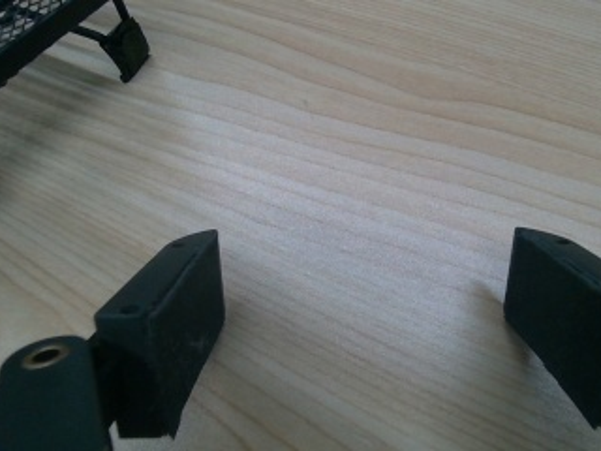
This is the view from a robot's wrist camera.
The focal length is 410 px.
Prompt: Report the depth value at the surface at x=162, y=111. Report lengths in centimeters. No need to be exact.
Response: approx. 15 centimeters

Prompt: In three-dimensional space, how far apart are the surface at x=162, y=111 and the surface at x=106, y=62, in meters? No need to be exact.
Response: approx. 0.04 meters

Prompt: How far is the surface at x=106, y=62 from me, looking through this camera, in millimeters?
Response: approx. 170 millimeters

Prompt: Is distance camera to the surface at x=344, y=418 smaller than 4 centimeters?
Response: no

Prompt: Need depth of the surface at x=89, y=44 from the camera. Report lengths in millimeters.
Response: approx. 176 millimeters

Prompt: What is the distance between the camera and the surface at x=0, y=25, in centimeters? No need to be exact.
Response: approx. 14 centimeters

